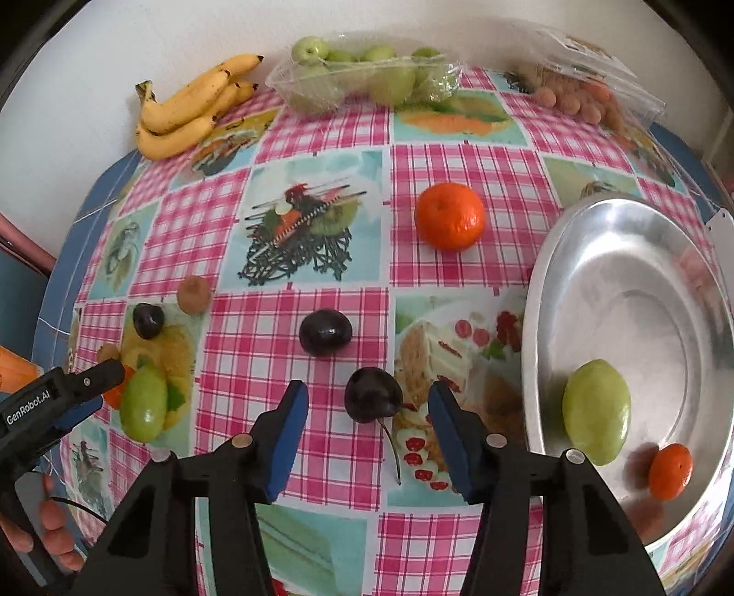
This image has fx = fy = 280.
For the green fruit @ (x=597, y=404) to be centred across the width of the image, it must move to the left.
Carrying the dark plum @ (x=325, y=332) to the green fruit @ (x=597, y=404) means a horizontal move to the right in the frame.
